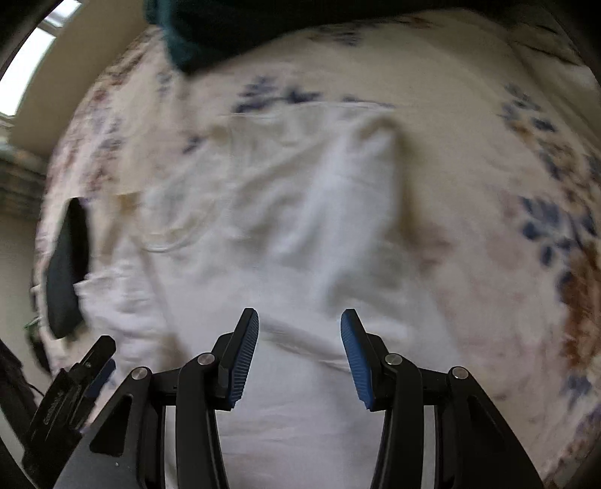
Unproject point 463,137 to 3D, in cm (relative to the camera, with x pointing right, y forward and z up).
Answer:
(14.2, 14.8, 10.3)

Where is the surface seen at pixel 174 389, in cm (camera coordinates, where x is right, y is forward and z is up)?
(-4.1, 6.1, -4.4)

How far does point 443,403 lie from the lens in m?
0.06

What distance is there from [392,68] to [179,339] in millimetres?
333

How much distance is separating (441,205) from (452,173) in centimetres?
3.2

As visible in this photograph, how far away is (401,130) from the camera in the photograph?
0.16 m

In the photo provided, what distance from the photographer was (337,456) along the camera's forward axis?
4.59 inches

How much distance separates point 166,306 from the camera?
0.18 metres

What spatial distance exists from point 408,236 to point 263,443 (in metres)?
0.19

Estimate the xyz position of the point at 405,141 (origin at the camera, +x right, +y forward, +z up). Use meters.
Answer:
(0.087, 0.163, 0.093)

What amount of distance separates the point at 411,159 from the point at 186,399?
200 mm

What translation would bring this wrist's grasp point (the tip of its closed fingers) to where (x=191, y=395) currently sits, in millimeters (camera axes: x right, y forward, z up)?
(-33, -74, -4)

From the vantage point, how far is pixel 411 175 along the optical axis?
6.27 inches

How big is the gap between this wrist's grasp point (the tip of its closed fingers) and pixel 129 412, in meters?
0.10

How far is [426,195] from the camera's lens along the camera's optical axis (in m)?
0.15

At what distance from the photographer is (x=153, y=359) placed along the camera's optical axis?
0.18 meters

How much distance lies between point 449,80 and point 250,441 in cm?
37.8

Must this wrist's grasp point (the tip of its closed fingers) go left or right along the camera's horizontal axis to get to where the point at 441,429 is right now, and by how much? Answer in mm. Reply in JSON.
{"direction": "right", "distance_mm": 48}

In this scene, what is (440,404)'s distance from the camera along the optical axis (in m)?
0.06

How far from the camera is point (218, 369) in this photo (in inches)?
2.78

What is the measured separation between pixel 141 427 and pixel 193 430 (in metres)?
0.02
